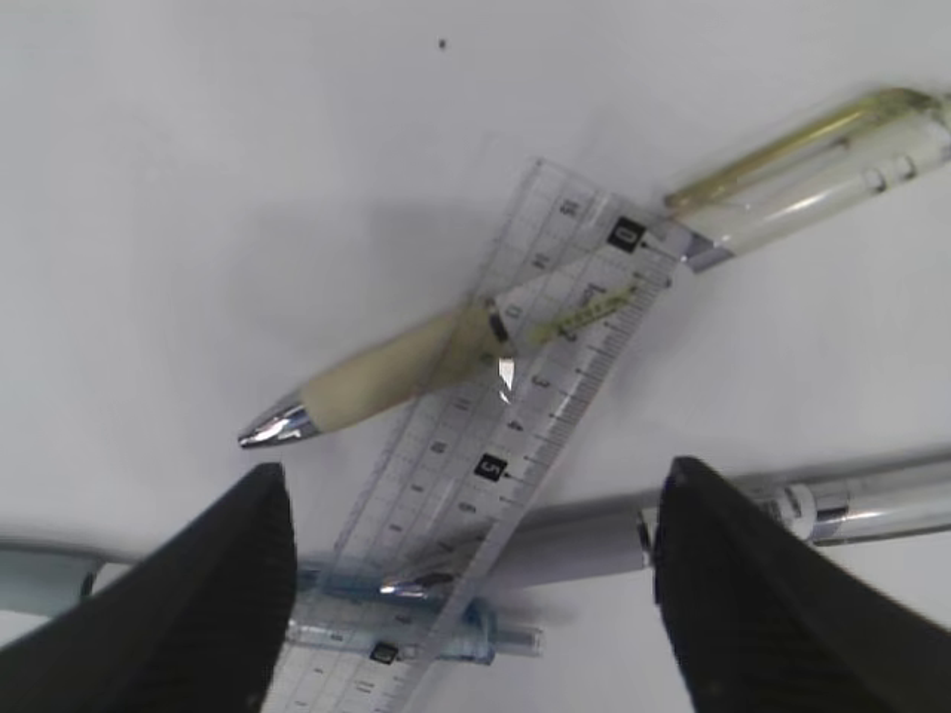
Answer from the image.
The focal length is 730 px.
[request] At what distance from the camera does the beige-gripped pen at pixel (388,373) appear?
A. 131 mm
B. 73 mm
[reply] A
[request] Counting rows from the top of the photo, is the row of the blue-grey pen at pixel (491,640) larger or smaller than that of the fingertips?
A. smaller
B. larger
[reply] B
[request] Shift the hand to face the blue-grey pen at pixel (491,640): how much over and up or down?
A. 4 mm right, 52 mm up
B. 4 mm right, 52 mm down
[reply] B
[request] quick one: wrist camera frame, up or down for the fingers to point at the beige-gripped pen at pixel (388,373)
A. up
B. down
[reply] A
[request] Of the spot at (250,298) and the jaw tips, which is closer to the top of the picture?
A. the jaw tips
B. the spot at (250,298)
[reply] B
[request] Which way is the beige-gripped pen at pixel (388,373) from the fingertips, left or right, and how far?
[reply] 15 mm left
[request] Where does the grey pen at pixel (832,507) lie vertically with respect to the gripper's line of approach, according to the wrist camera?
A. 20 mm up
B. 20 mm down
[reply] B
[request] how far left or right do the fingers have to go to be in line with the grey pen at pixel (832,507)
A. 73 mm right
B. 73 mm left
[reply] A
